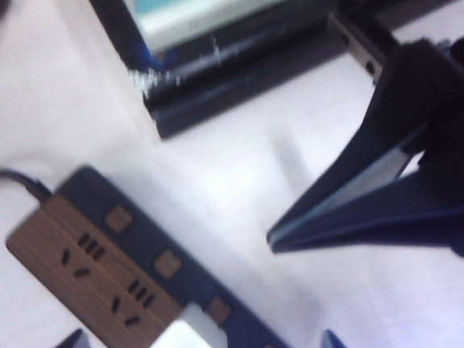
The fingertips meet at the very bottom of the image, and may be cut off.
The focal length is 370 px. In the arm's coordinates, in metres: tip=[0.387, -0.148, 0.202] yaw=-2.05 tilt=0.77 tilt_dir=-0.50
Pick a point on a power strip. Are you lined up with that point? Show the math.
Power strip: at (99, 254)
Where the gripper would land if it went straight down: (217, 306)
Gap right in the image ≈ -0.074 m
Gap up in the image ≈ 0.029 m
Image right, in the arm's axes = (cos(yaw), sin(yaw)) = (cos(-2.05), sin(-2.05)) = (-0.461, -0.887)
Image up, in the arm's axes = (-sin(yaw), cos(yaw)) = (0.887, -0.461)
Move = gap right × image right + gap up × image up = -0.074 × (-0.461, -0.887) + 0.029 × (0.887, -0.461) = (0.060, 0.052) m
Target = tip + move = (0.387, -0.148) + (0.060, 0.052) = (0.447, -0.096) m
Length of the move = √(0.060² + 0.052²) = 0.079 m
Lined up (within 0.02 m)? 0.079 ≥ 0.02, so no
